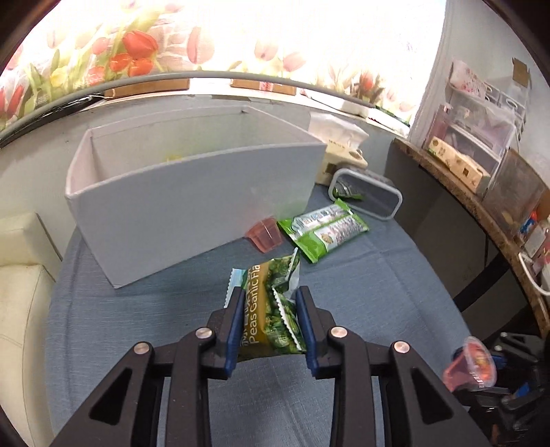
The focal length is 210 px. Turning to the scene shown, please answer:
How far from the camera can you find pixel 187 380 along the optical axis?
0.170ft

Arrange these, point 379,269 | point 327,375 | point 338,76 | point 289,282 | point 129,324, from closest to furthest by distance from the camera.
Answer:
point 327,375 < point 289,282 < point 129,324 < point 379,269 < point 338,76

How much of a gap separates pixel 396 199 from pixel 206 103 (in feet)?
1.462

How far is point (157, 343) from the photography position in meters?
0.152

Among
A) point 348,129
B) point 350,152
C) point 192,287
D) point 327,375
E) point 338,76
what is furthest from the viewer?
point 338,76

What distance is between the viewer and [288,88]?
569 mm

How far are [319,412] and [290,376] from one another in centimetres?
4.5

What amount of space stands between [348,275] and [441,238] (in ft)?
3.854

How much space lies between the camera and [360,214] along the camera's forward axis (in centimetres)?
36.4

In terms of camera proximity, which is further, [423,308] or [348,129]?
[348,129]

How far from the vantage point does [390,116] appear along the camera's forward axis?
57.7 centimetres

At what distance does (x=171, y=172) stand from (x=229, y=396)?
186 mm

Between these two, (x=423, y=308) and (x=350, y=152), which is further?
(x=350, y=152)

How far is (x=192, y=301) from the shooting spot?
19.1 cm

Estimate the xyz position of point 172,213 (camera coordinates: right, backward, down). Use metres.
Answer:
(-0.088, -0.170, -0.022)

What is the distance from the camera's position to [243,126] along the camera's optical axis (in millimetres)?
362

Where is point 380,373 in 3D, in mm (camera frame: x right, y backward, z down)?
(42, -62, 52)

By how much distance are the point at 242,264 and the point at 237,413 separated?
15.7 cm

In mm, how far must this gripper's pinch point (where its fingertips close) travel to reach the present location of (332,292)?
128

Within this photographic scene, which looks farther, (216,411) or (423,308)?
(423,308)

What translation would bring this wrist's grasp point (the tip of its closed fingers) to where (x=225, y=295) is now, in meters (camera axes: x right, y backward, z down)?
(-0.047, -0.074, 0.023)

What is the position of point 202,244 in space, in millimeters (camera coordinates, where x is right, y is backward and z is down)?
(-77, -224, 7)

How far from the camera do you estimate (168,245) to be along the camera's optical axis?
0.631ft

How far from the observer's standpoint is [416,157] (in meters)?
0.527

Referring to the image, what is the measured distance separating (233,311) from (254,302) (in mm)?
13

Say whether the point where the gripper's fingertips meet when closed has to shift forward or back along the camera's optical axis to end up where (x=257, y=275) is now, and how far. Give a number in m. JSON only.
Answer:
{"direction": "back", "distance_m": 0.019}

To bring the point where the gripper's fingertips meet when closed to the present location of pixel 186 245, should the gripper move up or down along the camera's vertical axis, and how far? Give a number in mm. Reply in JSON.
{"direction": "up", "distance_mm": 27}
